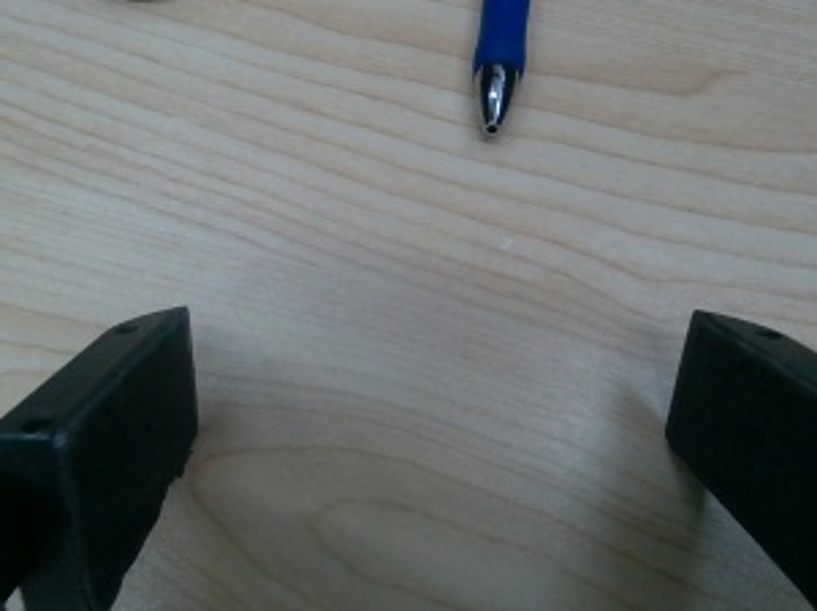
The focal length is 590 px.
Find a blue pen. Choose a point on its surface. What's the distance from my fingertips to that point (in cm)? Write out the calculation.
Where the fingertips would meet: at (420, 351), depth ~ 11.2 cm
Blue pen: at (500, 52), depth ~ 13.3 cm
Ahead = object depth - fingertip depth = 13.3 - 11.2 = 2.1 cm
Right of the fingertips ~ 2.0 cm
Down from the fingertips ~ -6.6 cm
Distance = sqrt(ahead**2 + right**2 + down**2) = sqrt(2.1**2 + 2.0**2 + (-6.6)**2) = 7.2 cm
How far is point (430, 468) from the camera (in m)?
0.104
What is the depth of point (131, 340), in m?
0.079
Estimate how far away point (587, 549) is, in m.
0.099
